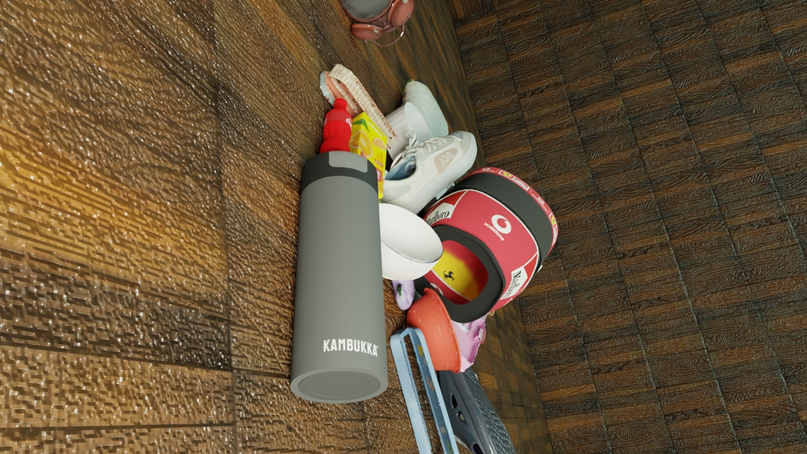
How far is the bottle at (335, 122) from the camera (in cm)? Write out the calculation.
Edge pixels: (340, 98), (334, 151)
Physical size across the view ≈ 6.8 cm
Apparent size = √((340 − 334)² + (151 − 98)²) = 53 px
Focal length ≈ 580 px
Distance from the camera = focal length × physical size / apparent size = 580 × 6.8 / 53 = 74.4 cm
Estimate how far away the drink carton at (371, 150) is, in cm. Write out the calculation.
Edge pixels: (364, 111), (379, 199)
Physical size across the view ≈ 12.0 cm
Apparent size = √((379 − 364)² + (199 − 111)²) = 89 px
Distance from the camera = focal length × physical size / apparent size = 580 × 12.0 / 89 = 78.2 cm
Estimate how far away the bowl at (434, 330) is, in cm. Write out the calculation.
Edge pixels: (416, 300), (459, 371)
Physical size across the view ≈ 12.2 cm
Apparent size = √((459 − 416)² + (371 − 300)²) = 83 px
Distance from the camera = focal length × physical size / apparent size = 580 × 12.2 / 83 = 85.3 cm
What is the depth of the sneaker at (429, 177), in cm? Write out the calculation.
Edge pixels: (384, 202), (469, 132)
Physical size across the view ≈ 17.7 cm
Apparent size = √((469 − 384)² + (202 − 132)²) = 110 px
Distance from the camera = focal length × physical size / apparent size = 580 × 17.7 / 110 = 93.3 cm
